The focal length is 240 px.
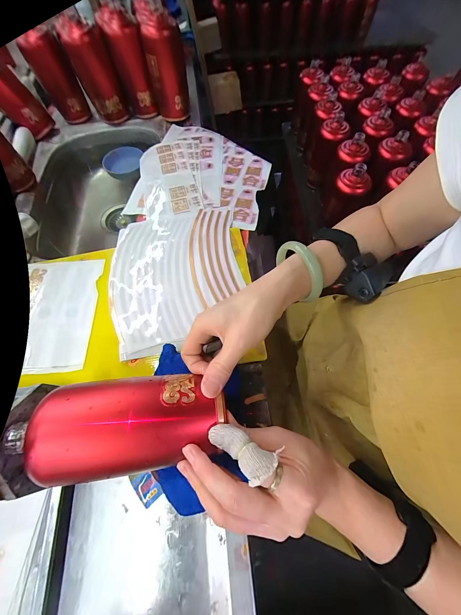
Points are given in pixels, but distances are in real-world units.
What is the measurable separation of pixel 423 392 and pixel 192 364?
19.5 centimetres

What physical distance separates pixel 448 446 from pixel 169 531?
28.8cm

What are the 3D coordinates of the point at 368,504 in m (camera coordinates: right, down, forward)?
(0.129, 0.184, 0.223)

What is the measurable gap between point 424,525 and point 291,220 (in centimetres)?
104.9

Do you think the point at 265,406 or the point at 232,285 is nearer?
the point at 265,406

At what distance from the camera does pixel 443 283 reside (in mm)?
164

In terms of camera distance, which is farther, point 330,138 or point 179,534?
point 330,138

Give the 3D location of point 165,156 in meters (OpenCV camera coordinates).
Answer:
(-0.148, -0.343, 0.531)

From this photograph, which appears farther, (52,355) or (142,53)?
(142,53)

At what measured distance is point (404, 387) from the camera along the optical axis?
0.173 m

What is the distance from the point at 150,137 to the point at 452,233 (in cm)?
71.5

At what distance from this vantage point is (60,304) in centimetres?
38.6

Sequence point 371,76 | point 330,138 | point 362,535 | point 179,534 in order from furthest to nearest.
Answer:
1. point 371,76
2. point 330,138
3. point 179,534
4. point 362,535

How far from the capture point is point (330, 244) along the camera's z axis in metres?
0.272

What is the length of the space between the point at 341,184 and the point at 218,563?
67.1 centimetres

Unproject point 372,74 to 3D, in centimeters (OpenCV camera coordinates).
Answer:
(45.6, -75.2, 75.2)

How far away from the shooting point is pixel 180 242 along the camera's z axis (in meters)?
0.418

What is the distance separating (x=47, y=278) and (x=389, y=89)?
3.435 ft

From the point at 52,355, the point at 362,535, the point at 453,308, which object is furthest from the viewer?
the point at 52,355

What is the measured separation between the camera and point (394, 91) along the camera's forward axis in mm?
709

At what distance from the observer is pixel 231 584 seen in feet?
0.804

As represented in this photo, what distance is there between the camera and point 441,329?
0.156 metres

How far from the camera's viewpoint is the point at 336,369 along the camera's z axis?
31.6 centimetres
